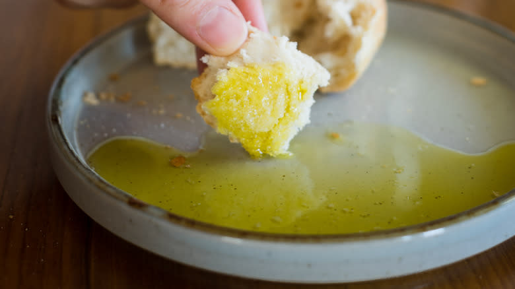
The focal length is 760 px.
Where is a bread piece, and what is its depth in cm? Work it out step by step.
Position in the image: (259, 92)
Opposite edges: (202, 116), (321, 66)
Size in pixels = √((321 - 202)² + (116 - 66)²) = 129 px
Actual size ≈ 4.3 cm
Depth = focal length · actual size / size in pixels = 760 · 4.3 / 129 = 25.3 cm
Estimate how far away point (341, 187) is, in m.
0.251
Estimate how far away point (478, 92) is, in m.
0.306
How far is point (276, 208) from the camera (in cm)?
24.0
